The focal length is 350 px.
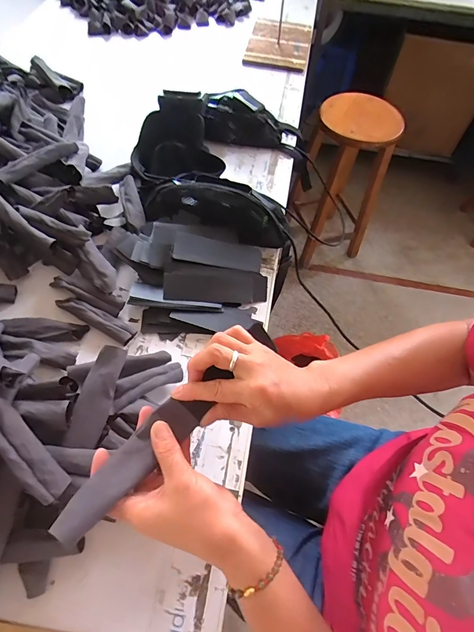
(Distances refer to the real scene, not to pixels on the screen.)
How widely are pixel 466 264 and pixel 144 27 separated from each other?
5.232 feet

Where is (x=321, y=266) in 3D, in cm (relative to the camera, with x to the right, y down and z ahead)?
(40.3, -23.7, 168.2)

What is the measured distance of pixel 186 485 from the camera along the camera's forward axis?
0.296 m

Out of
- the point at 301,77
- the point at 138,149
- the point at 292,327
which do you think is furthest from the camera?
the point at 292,327

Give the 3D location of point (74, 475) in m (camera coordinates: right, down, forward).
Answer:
(-0.186, 0.183, 0.404)

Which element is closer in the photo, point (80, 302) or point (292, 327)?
point (80, 302)

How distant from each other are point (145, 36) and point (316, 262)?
42.76 inches

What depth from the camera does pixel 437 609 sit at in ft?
0.775

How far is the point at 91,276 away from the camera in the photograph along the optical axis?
0.585m

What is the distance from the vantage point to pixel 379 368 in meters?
0.388

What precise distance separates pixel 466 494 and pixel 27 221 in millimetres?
667

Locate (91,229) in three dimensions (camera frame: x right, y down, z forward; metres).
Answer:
(-0.268, -0.160, 0.650)

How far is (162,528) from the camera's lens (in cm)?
28.7

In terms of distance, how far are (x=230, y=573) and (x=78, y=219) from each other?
589 millimetres

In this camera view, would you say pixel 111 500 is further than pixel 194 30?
No

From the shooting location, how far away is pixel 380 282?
166.4 cm

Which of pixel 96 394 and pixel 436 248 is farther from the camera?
pixel 436 248

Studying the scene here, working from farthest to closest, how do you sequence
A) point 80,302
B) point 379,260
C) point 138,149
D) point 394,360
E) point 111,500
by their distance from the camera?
point 379,260 > point 138,149 > point 80,302 > point 394,360 > point 111,500

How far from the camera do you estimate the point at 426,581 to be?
25.2 centimetres

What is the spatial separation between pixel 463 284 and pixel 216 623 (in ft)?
5.549

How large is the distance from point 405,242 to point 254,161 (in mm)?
1305

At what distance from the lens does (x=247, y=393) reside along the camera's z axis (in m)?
0.319

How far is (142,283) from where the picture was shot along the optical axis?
601 mm
